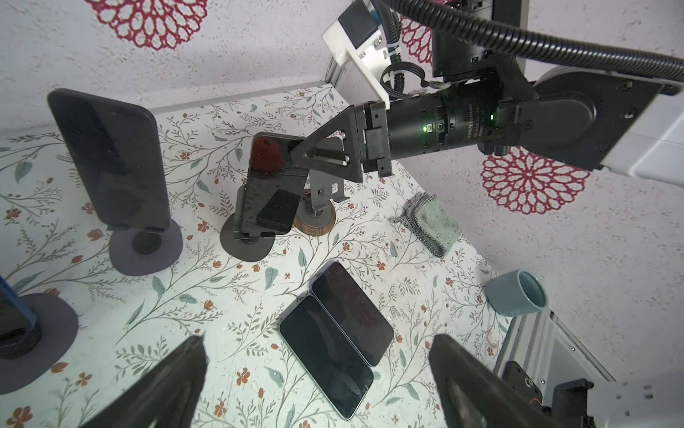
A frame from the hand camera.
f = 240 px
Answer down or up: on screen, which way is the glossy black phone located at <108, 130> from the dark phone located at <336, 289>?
up

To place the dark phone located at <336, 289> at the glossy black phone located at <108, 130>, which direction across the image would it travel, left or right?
left

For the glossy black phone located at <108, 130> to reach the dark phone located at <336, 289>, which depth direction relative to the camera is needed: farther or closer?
farther

